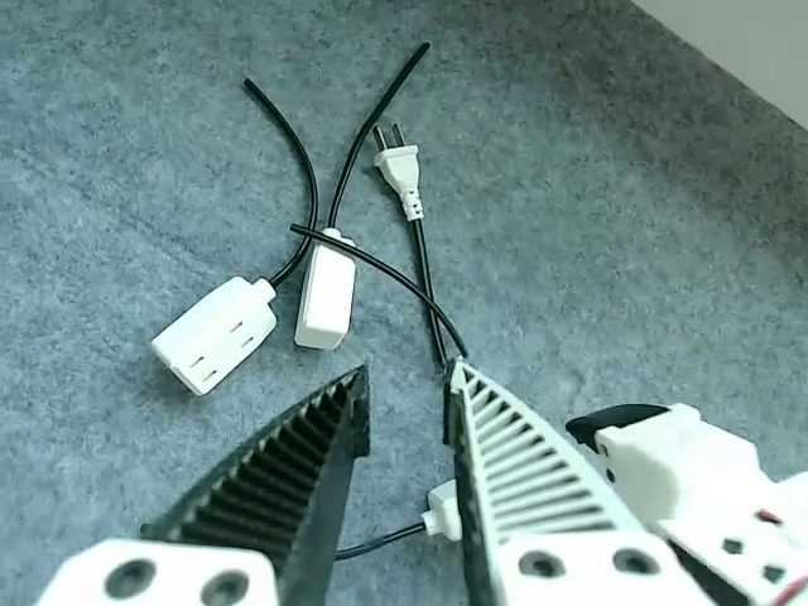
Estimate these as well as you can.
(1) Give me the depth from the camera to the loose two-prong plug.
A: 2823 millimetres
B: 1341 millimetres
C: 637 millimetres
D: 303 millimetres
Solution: D
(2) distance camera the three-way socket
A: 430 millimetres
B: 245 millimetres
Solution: B
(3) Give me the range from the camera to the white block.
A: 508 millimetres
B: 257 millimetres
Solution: B
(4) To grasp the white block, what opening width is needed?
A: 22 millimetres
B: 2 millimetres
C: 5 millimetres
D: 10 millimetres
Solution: A
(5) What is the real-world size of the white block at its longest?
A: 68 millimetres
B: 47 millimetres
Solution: B
